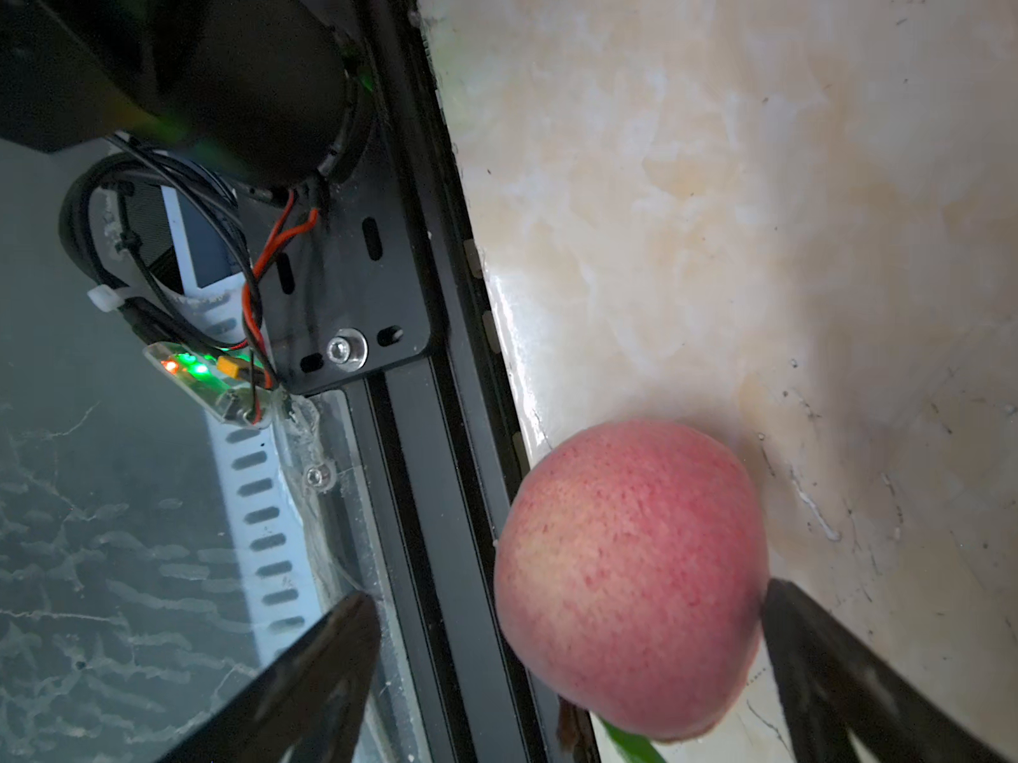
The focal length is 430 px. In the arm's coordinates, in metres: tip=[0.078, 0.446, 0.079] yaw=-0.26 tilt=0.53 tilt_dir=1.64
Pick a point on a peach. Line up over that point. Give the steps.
Peach: pixel (632, 568)
Where the gripper would land: (572, 613)
Offset right in the picture: about 0.013 m
Offset up in the picture: about 0.012 m
Picture right, in the arm's axes = (cos(yaw), sin(yaw)) = (cos(-0.26), sin(-0.26)) = (0.966, -0.257)
Picture up, in the arm's axes = (-sin(yaw), cos(yaw)) = (0.257, 0.966)
Move = offset right * picture right + offset up * picture up = 0.013 * (0.966, -0.257) + 0.012 * (0.257, 0.966) = (0.016, 0.008) m
New position = tip + move = (0.078, 0.446) + (0.016, 0.008) = (0.094, 0.454) m
Distance to move = sqrt(0.016^2 + 0.008^2) = 0.018 m
Lined up already (within 0.02 m)? 0.018 < 0.02, so yes
